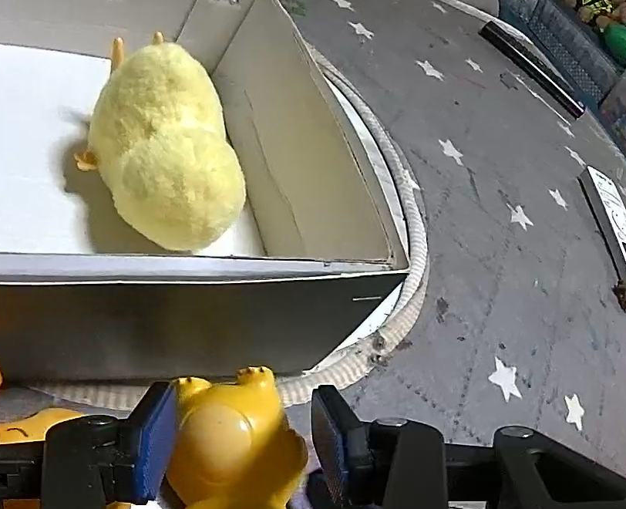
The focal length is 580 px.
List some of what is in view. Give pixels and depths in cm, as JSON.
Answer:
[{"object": "grey star-patterned mat", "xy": [496, 180], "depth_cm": 42.6}, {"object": "fluffy yellow plush chick", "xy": [165, 149], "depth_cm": 19.1}, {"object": "open cardboard box", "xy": [11, 318], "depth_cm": 13.0}, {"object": "small yellow plastic duck", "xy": [234, 457], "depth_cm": 13.9}]

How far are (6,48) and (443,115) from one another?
1.083 feet

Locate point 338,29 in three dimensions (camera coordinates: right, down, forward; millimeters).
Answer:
(25, -188, 456)

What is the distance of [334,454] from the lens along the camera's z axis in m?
0.107

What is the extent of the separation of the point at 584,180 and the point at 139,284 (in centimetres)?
50.1

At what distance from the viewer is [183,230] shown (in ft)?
0.647

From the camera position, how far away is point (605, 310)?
397 mm

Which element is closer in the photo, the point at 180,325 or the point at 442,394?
the point at 180,325

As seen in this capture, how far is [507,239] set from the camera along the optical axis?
380 mm

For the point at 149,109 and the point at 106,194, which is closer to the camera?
the point at 149,109

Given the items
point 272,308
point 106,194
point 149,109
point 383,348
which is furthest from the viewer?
point 383,348

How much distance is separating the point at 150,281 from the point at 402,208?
8.82 inches

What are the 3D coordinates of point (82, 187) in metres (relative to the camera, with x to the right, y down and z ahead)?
(-0.097, -0.028, 0.227)

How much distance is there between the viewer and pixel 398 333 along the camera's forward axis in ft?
0.895

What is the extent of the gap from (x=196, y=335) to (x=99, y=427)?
7.4 cm

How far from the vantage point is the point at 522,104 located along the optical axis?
22.59 inches

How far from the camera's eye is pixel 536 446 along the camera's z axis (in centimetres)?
9.0

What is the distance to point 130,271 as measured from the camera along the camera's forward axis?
0.134 m
